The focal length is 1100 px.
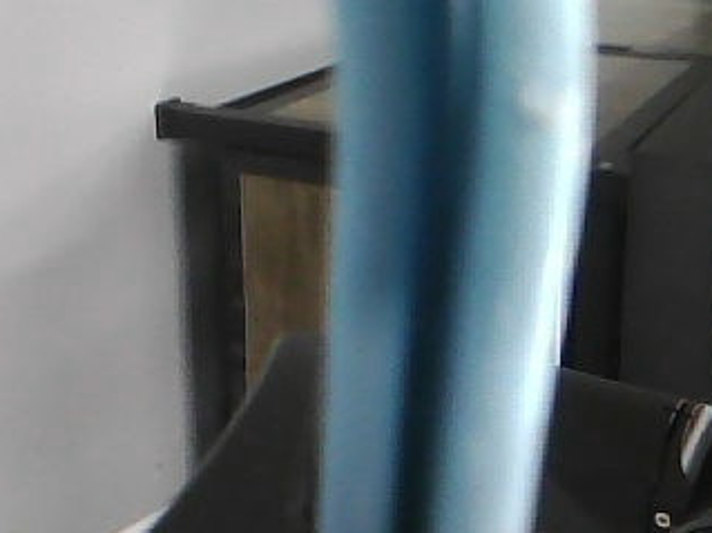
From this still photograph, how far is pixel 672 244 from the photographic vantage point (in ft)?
3.757

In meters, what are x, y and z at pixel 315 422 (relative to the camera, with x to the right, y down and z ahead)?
(-0.003, 0.013, 0.093)

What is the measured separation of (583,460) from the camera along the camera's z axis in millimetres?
403

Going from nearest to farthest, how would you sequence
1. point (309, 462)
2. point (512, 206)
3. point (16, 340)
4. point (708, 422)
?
point (512, 206) < point (309, 462) < point (708, 422) < point (16, 340)

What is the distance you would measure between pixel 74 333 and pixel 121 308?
0.281 ft

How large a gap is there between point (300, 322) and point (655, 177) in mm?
571

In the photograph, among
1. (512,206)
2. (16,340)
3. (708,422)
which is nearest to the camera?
(512,206)

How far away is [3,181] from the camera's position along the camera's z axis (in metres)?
1.268

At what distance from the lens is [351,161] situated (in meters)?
0.066

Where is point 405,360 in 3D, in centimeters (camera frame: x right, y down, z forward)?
(0.3, 0.6, 7.5)

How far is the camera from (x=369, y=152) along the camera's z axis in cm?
6.4

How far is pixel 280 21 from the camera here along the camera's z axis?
1.705 meters

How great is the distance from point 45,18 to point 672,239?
0.751 metres

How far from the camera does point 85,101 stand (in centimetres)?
136.0

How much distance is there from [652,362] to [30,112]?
29.91 inches

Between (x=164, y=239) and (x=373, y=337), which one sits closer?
(x=373, y=337)

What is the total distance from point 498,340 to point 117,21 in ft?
4.554

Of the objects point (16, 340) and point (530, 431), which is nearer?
point (530, 431)

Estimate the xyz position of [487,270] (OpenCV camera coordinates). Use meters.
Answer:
(0.008, 0.000, 0.066)

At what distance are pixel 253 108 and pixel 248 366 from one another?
0.369m

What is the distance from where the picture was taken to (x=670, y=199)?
113.2 cm

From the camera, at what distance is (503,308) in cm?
6.6

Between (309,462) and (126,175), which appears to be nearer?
(309,462)
